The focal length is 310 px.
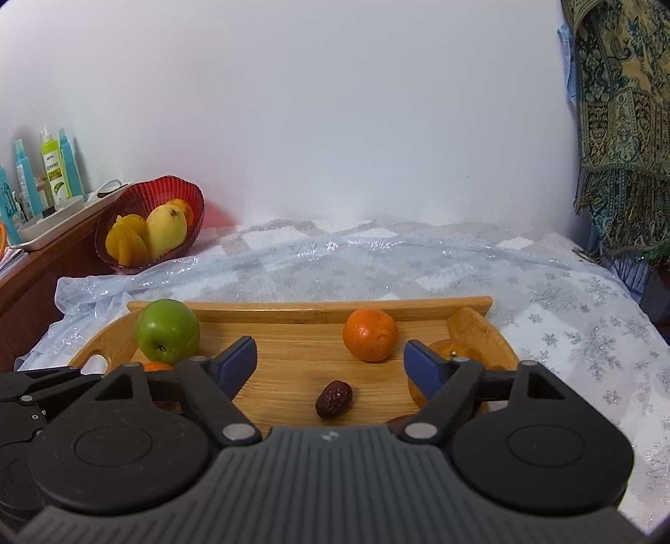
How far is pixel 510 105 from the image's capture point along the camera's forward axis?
424mm

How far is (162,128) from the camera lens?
53.2 cm

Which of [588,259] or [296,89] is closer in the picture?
[588,259]

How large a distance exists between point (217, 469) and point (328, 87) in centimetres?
54.2

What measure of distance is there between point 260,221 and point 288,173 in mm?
118

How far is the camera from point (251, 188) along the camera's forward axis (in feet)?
1.905

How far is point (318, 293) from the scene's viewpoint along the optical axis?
339mm

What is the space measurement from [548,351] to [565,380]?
0.035 meters

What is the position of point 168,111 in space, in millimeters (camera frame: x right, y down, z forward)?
(-331, -318, 512)

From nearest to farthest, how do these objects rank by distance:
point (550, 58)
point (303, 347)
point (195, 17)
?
1. point (303, 347)
2. point (550, 58)
3. point (195, 17)

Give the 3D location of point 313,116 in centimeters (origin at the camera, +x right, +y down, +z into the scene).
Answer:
(-3.2, -26.2, 49.5)

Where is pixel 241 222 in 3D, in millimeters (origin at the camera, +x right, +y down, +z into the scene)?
(-186, -94, 621)

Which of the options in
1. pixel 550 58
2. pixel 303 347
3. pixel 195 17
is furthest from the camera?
pixel 195 17

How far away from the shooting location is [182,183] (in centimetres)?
52.9

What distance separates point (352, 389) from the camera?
212mm

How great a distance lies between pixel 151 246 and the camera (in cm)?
42.6

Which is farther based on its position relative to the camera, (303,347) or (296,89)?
(296,89)

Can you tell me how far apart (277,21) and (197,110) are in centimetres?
22.7

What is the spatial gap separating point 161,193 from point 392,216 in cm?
44.9

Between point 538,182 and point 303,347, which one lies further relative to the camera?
point 538,182

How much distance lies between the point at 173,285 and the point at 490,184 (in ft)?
1.794

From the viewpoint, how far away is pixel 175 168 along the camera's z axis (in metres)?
0.576

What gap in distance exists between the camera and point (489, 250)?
15.36 inches
